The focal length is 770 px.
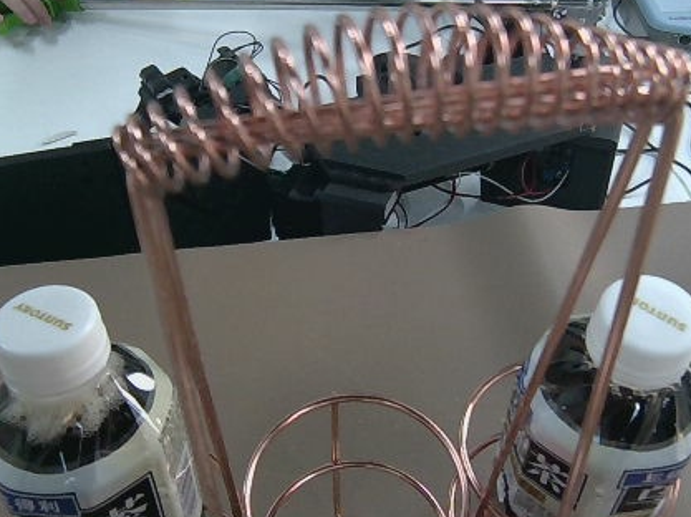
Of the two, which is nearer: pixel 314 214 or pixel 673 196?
pixel 314 214

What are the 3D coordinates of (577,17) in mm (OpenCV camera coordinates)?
(241, -250, 800)

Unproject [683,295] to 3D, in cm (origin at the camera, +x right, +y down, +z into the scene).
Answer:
(10.7, 1.2, 24.3)

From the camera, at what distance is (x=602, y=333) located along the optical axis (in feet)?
0.81

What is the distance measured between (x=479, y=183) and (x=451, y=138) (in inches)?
4.65

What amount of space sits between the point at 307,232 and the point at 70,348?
0.37 m

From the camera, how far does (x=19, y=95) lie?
2.819 ft

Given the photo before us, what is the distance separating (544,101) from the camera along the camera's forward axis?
0.13 m

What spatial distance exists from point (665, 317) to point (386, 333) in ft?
0.87

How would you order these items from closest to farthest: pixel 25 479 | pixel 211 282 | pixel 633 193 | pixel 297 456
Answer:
1. pixel 25 479
2. pixel 297 456
3. pixel 211 282
4. pixel 633 193

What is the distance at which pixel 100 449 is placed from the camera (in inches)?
9.79

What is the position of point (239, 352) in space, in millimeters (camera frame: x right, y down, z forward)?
(-66, 59, 482)

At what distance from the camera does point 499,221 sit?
0.56 meters

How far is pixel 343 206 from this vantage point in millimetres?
560

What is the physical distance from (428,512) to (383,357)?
105 mm

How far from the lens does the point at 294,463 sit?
0.43m

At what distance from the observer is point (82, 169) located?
55.4 cm

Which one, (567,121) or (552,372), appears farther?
(552,372)

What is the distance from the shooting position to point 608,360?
17.8 centimetres

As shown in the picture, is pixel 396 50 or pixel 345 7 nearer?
pixel 396 50

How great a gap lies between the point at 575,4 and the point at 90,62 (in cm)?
54.5

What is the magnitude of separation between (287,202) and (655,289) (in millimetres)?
393

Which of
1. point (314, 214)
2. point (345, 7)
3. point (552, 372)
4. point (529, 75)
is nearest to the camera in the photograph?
point (529, 75)
